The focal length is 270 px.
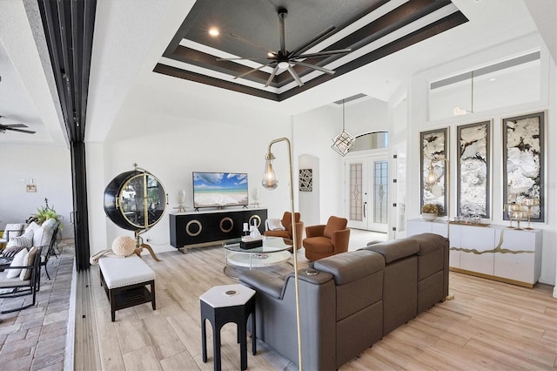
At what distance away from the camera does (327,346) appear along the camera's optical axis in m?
1.88

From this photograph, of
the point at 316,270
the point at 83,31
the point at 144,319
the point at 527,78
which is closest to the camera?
the point at 83,31

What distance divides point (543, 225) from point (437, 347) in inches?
110

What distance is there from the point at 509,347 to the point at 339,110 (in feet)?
24.6

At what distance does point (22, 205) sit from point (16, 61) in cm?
727

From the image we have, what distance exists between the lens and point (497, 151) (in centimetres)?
405

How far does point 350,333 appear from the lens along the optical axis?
6.73ft

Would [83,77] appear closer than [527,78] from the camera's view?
Yes

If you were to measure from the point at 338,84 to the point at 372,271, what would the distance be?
397 centimetres

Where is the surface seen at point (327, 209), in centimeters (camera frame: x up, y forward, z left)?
(-76, 854, -156)

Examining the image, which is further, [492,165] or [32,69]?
[492,165]

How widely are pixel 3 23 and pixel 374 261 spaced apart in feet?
9.86

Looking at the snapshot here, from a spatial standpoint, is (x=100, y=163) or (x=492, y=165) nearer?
(x=492, y=165)

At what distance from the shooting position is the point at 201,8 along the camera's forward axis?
3117mm

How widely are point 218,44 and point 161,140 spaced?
2577 millimetres

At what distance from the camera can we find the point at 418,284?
109 inches

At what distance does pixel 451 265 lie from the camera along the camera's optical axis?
4340 millimetres

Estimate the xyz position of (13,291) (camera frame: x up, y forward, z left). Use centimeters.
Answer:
(-140, 357, 352)

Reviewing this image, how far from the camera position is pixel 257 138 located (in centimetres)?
732

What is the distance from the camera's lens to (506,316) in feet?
9.39

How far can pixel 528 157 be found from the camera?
12.4 feet

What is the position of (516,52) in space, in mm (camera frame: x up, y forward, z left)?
(1869, 3787, -3352)

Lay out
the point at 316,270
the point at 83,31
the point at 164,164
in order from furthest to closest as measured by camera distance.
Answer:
the point at 164,164
the point at 316,270
the point at 83,31
